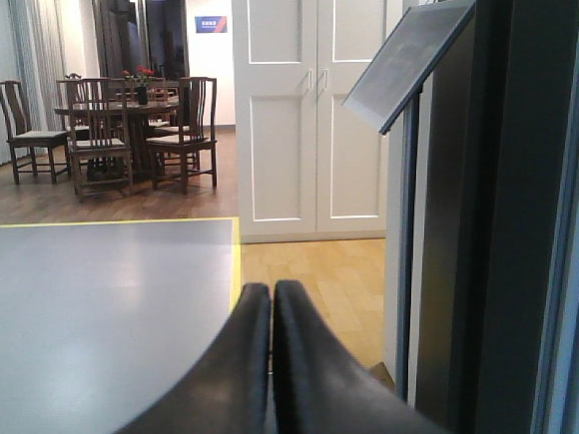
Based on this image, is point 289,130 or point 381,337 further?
point 289,130

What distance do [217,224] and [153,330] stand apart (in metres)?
1.330

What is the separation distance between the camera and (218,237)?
3.047 metres

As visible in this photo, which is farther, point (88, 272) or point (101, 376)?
point (88, 272)

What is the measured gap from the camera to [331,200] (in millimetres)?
2952

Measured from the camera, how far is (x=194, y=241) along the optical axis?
3.005 metres

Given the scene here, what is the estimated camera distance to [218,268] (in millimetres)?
2600

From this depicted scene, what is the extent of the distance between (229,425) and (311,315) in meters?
0.038

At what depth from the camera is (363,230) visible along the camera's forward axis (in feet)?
9.905

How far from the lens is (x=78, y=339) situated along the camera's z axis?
198.4 centimetres

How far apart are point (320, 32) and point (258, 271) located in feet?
4.364

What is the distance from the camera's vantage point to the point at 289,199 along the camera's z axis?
2939 millimetres

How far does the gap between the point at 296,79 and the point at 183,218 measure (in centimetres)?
132.5

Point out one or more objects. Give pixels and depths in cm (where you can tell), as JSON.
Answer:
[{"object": "stand", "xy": [406, 62], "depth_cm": 74.2}, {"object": "dark grey upright panel", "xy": [471, 228]}]

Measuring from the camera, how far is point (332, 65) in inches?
106.07

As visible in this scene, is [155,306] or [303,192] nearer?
[155,306]

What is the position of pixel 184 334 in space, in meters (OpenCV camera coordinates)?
(-0.425, 0.475, 1.993)

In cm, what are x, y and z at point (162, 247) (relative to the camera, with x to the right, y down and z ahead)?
(-76.3, 18.6, 293.0)
